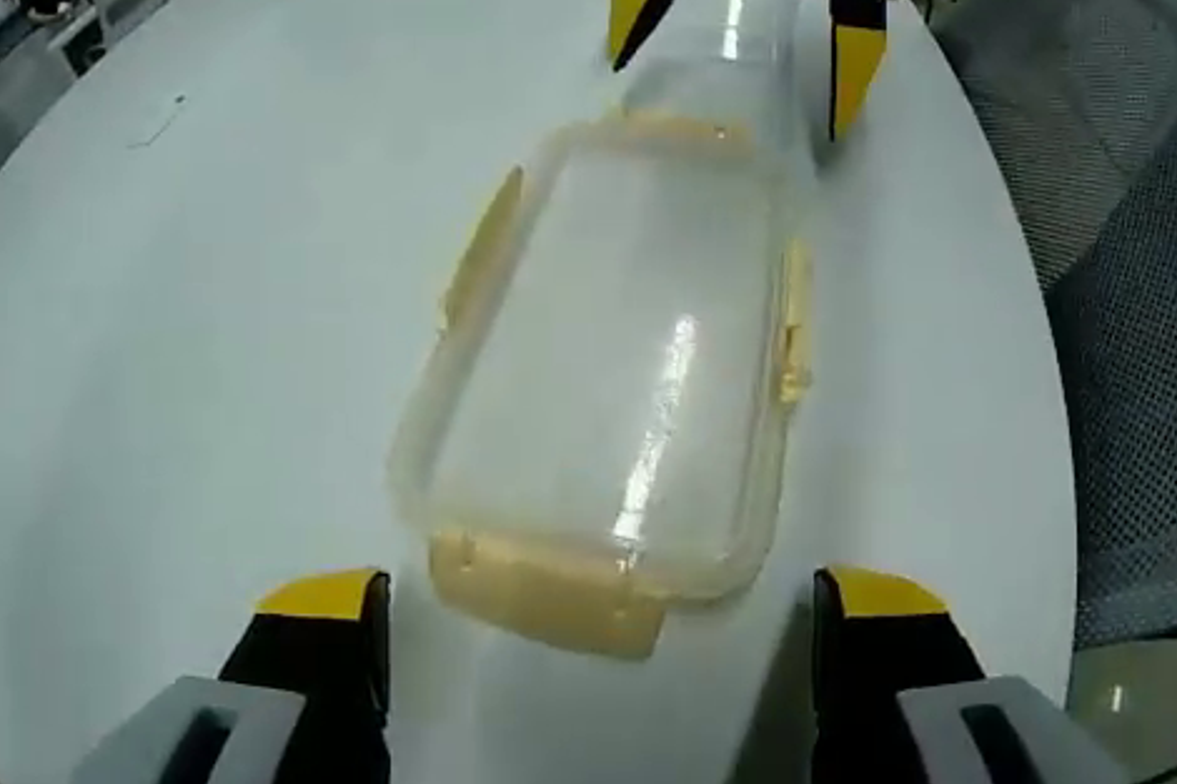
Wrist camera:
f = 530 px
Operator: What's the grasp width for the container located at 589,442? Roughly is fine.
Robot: Approx. 11 cm.
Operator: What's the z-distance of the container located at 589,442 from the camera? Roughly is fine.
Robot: Approx. 15 cm.
